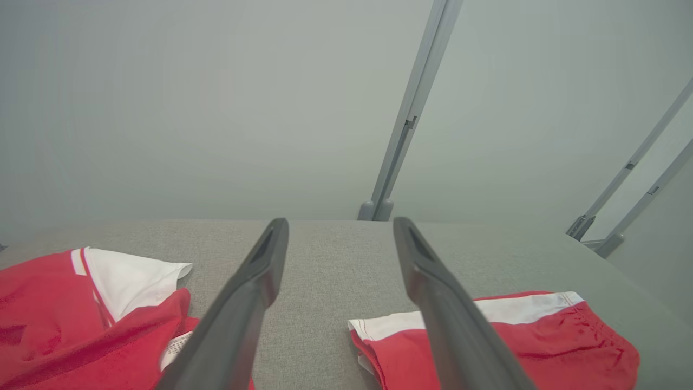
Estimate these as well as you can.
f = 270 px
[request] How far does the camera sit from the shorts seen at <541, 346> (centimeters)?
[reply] about 28.5 cm
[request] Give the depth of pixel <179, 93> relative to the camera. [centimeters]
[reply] about 52.9 cm
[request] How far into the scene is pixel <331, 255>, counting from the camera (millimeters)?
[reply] about 393 mm
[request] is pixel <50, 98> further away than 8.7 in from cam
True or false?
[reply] true
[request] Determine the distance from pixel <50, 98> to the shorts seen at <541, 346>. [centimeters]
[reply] about 85.5 cm
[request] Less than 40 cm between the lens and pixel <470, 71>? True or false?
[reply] false
